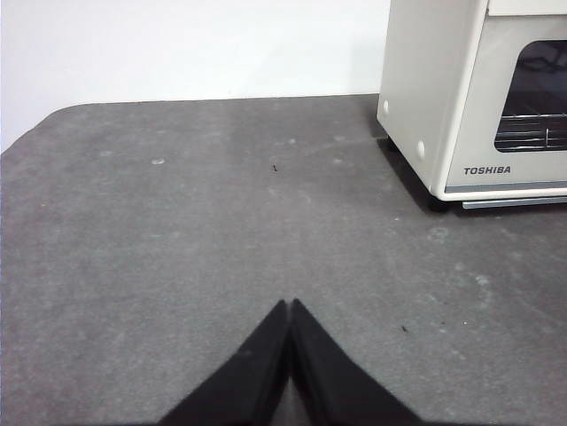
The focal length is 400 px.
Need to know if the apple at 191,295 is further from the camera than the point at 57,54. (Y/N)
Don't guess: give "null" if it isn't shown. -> null
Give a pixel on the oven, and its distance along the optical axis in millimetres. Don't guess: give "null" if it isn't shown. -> 478,98, 311 millimeters
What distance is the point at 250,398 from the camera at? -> ~73 millimeters
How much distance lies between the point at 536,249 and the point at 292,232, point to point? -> ~207 millimeters
